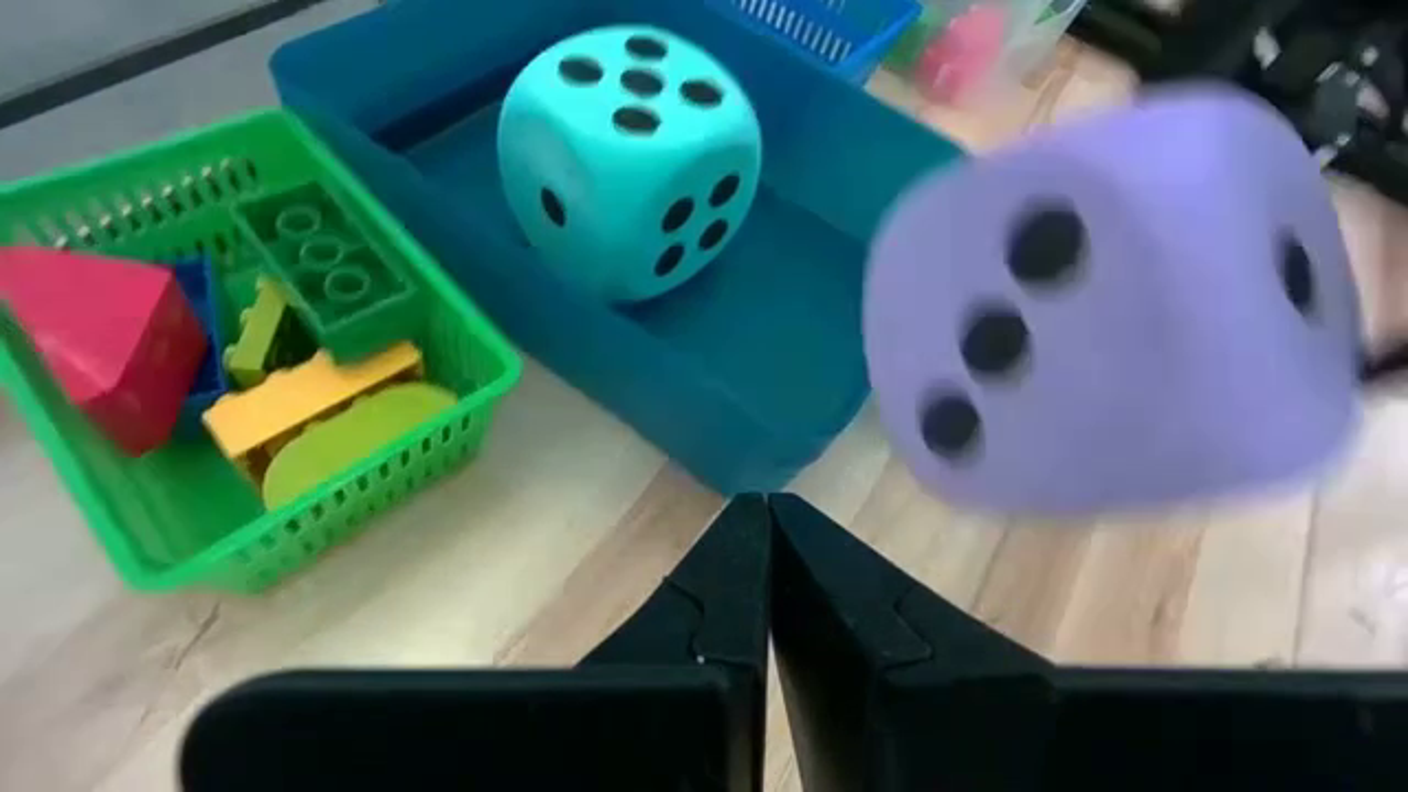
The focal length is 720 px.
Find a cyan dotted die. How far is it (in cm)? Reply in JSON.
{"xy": [628, 122], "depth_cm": 25.5}
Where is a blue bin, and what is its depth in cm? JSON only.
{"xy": [760, 350], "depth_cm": 31.9}
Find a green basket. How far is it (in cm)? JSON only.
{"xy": [183, 524], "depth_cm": 22.4}
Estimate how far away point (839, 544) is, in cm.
8.5
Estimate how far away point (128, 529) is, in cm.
18.1
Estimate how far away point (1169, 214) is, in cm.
12.2
